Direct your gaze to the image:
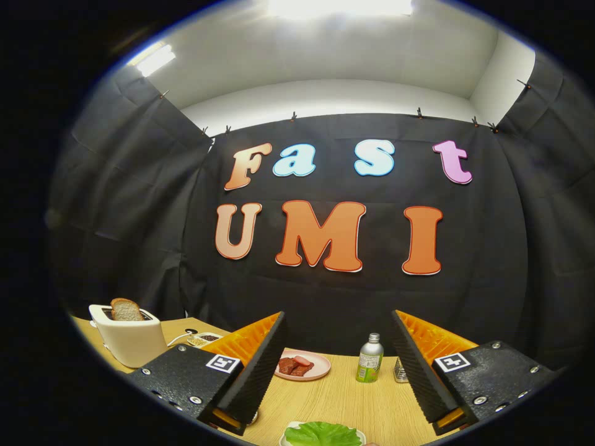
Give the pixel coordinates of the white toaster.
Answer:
(128, 337)

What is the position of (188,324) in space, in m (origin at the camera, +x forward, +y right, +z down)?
(0.739, -0.550, 0.518)

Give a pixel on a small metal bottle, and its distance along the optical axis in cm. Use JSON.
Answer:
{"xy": [370, 358], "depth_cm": 35.5}

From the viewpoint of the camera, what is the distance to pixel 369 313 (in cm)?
65.8

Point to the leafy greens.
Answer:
(322, 433)

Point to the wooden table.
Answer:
(342, 402)

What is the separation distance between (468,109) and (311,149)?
197.9 cm

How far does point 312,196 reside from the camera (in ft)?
3.059

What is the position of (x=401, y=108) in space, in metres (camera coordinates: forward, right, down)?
(1.399, 0.866, -1.240)

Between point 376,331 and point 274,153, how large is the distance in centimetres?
117.3

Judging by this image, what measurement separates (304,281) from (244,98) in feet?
8.207

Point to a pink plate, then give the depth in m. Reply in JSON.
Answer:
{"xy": [318, 367], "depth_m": 0.465}

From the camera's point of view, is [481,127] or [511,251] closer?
[511,251]

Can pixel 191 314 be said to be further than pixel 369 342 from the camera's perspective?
Yes

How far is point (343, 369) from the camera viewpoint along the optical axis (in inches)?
17.59

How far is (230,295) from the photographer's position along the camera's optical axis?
3.163 feet

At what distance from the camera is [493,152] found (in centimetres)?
65.6

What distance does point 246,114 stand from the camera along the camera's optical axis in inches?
71.90

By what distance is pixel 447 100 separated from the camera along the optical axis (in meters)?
1.371

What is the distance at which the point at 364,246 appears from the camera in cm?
75.5

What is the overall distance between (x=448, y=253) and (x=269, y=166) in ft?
3.399

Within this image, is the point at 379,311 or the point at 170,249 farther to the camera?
the point at 170,249
